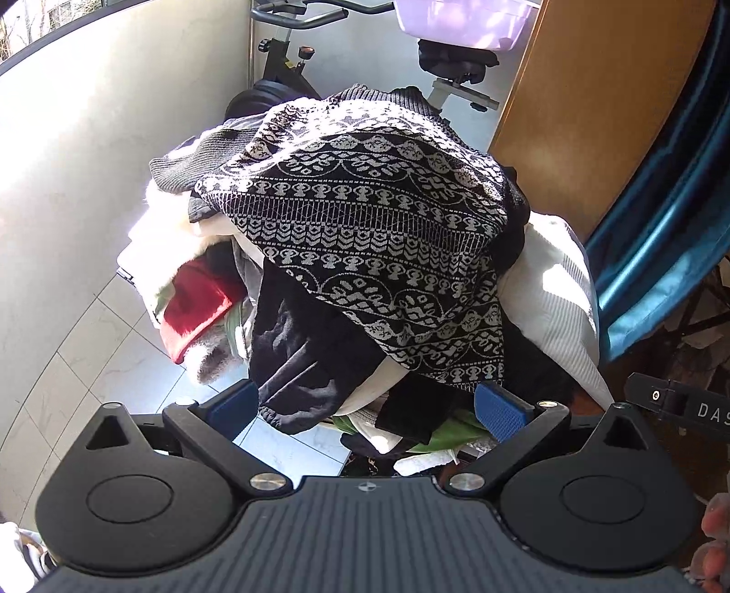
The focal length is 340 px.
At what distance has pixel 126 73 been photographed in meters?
0.76

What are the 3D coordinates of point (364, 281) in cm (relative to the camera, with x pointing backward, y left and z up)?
(-34.7, 0.3, 2.1)

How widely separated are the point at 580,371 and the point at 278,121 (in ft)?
1.84

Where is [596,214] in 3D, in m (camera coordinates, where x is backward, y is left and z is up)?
(-0.639, -0.533, 0.203)

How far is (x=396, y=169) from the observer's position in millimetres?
370

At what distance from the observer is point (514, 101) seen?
553 millimetres

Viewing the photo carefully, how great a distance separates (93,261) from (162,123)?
2.008 ft

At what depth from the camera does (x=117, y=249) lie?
111.5 cm

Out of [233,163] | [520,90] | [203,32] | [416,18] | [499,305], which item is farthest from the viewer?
[203,32]

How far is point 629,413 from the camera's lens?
7.1cm

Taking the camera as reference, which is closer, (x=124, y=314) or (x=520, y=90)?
(x=520, y=90)

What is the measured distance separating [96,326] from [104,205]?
47.3 cm

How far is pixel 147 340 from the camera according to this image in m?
1.05

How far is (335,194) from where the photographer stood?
36.5cm

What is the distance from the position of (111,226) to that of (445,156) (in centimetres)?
128.6

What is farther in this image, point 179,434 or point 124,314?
point 124,314

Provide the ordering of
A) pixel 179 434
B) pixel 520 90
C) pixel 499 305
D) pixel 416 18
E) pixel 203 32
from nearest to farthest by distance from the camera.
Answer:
1. pixel 179 434
2. pixel 499 305
3. pixel 520 90
4. pixel 416 18
5. pixel 203 32

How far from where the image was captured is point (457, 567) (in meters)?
0.04

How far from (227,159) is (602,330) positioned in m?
0.81

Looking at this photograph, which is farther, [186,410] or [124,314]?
[124,314]

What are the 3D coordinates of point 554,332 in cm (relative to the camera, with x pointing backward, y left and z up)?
(-43.3, -26.8, -4.3)

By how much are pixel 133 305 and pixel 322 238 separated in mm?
1149

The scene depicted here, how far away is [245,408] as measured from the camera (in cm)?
12.2
